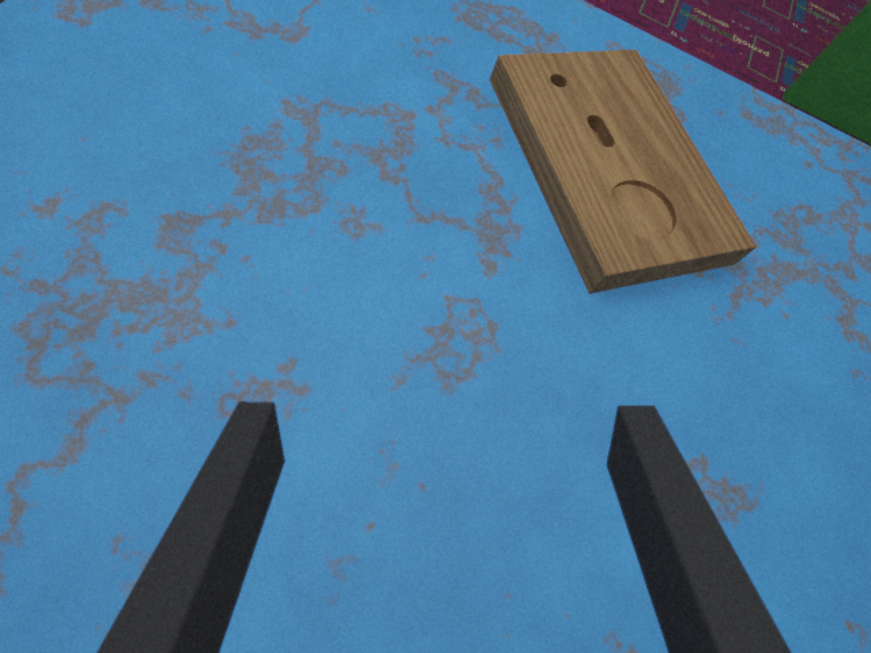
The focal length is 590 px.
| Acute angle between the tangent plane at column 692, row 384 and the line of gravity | 90° |
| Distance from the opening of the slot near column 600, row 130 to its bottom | 1.1 centimetres |
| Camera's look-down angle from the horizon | 61° |
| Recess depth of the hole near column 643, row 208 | 0.4 centimetres |
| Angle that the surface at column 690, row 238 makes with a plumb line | 90° |
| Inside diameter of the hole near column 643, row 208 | 4.5 centimetres |
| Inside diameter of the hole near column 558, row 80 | 1.2 centimetres |
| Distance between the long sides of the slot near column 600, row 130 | 1.3 centimetres |
